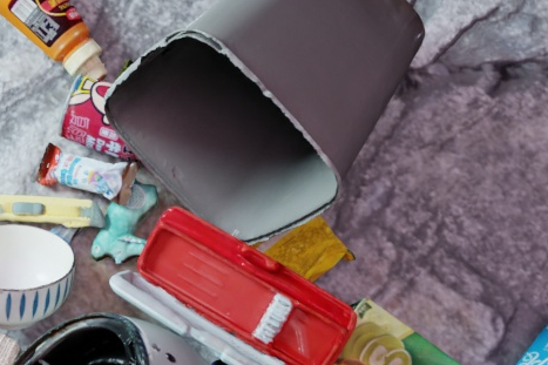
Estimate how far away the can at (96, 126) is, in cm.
104.7
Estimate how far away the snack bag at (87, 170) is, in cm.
104.6
